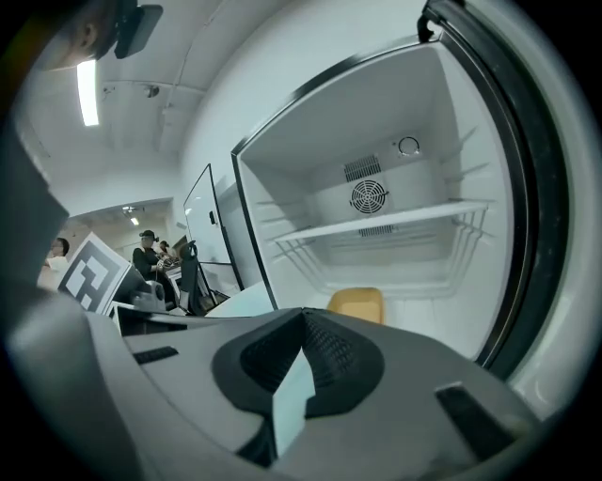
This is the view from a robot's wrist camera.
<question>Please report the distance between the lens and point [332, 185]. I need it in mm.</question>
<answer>365mm</answer>
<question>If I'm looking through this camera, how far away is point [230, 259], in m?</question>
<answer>1.10m</answer>
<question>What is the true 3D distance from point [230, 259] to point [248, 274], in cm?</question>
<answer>51cm</answer>
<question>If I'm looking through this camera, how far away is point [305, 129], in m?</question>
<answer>0.21m</answer>
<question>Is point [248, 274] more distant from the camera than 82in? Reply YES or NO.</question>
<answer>NO</answer>
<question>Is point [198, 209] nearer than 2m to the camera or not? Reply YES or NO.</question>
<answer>YES</answer>
